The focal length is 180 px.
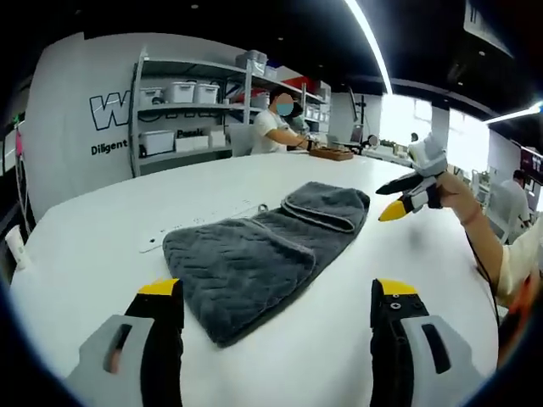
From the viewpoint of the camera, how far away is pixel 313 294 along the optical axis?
18.9 cm

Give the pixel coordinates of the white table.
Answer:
[102, 220]

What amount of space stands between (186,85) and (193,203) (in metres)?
1.83

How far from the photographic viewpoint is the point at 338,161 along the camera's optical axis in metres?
1.16

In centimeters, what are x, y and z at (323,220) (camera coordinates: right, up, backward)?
(8.9, -3.1, -31.8)

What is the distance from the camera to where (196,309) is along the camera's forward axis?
0.14m

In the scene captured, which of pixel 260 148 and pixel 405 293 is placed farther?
pixel 260 148

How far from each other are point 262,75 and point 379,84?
13.832 feet

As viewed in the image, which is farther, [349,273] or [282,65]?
[282,65]

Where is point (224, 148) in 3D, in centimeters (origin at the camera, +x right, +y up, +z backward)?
(-67.3, 72.2, -225.6)

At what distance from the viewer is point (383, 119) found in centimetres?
453.3

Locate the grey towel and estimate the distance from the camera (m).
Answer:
[259,254], 0.219 m

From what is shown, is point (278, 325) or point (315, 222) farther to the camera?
point (315, 222)

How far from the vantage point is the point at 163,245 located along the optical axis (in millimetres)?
211

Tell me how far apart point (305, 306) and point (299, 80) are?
5.15 m

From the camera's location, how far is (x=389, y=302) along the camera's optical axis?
0.07 metres

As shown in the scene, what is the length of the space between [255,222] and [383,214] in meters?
0.21

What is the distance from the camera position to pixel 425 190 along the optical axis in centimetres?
22.5

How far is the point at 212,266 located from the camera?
0.19 meters
